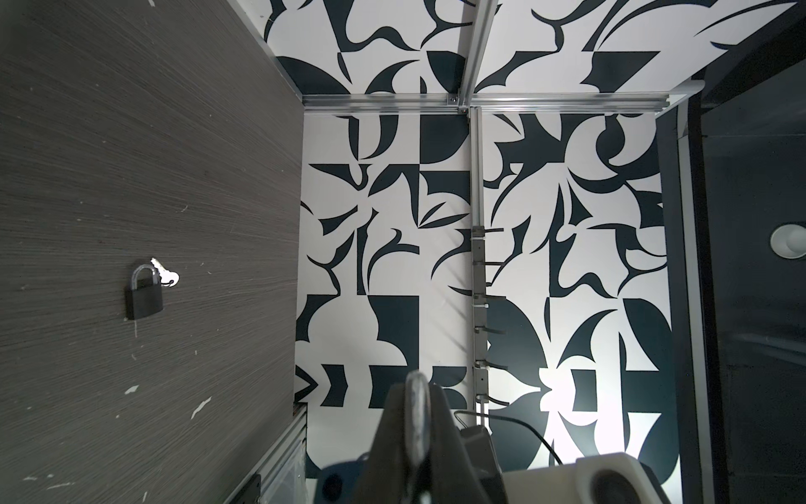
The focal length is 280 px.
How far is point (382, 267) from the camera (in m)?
0.737
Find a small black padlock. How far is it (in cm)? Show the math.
Location: (144, 300)
Opposite edges: (142, 264), (145, 316)
Size in pixels = √((145 − 142)² + (316 − 264)²) = 52 px
Actual size ≈ 5.1 cm
Distance from the camera = focal length × actual size / size in pixels = 280 × 5.1 / 52 = 27.5 cm
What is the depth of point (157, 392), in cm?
31.7
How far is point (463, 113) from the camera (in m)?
0.761
